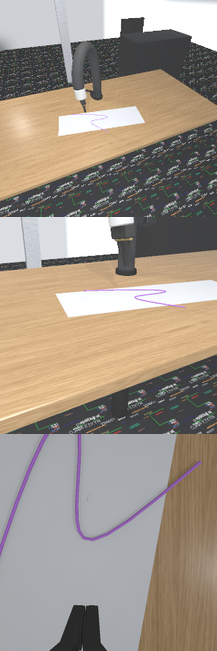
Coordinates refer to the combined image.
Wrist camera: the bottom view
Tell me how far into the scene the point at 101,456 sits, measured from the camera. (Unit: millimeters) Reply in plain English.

The estimated depth of the point at 101,456 from the camera is 203 millimeters.

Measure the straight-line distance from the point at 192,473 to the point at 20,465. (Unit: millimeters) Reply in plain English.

Measured point to point, the point at 192,473 and the point at 20,465 are 195 millimeters apart.

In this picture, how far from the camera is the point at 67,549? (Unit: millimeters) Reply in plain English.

The point at 67,549 lies at roughly 212 millimeters from the camera.

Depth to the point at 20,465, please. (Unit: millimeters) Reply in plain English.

The distance between the lens and the point at 20,465 is 189 millimeters.

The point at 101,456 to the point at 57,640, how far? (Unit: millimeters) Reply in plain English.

Straight-line distance, the point at 101,456 to the point at 57,640: 224 millimeters.

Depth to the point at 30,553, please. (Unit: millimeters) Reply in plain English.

Measured from the camera, the point at 30,553 is 206 millimeters away.

